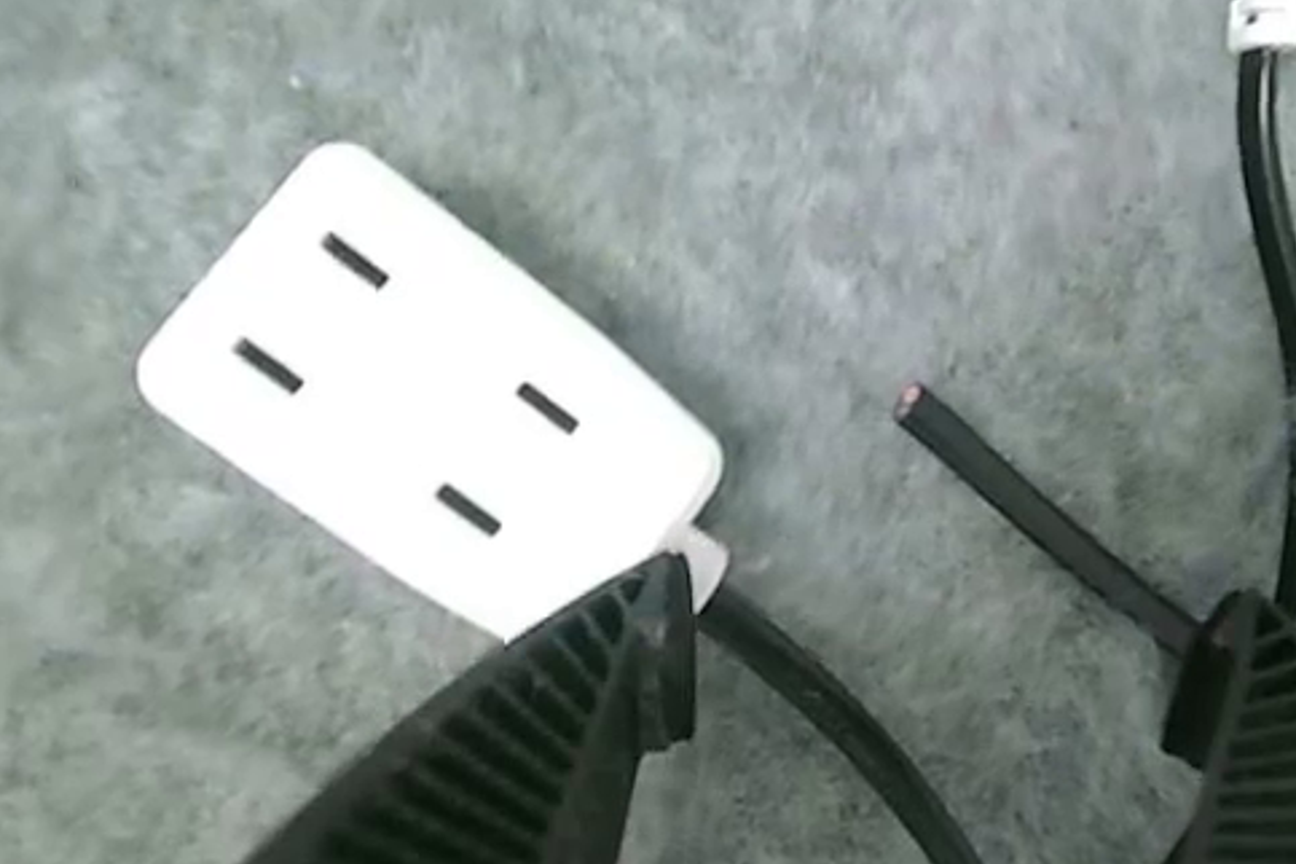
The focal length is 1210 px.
> The plug located at <360, 355> — how long is it? Give it in millimetres. A rough figure will do. Number only.
47
> open gripper how much for the plug located at <360, 355>? Give it in millimetres. A rough figure will do. Number only.
29
> Need depth of the plug located at <360, 355> from the camera. Give it in millimetres. A rough figure will do. Number only.
110
